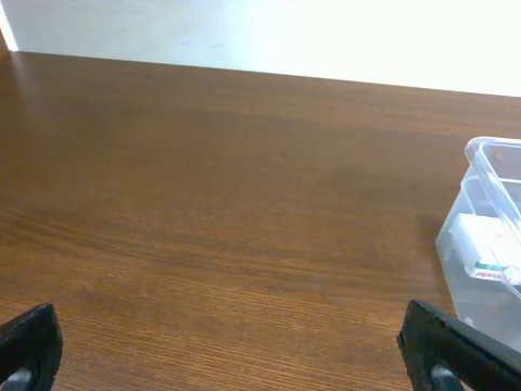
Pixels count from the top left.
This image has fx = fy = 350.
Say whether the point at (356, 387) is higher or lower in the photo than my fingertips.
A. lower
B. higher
A
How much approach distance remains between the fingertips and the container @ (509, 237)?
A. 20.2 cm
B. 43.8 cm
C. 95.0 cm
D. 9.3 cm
D
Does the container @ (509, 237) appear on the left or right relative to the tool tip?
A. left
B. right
B
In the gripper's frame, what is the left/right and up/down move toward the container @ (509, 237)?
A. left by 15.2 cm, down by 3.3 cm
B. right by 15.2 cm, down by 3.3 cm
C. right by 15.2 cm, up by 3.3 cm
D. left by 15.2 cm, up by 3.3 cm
B
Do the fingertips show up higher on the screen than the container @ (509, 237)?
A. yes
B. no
B
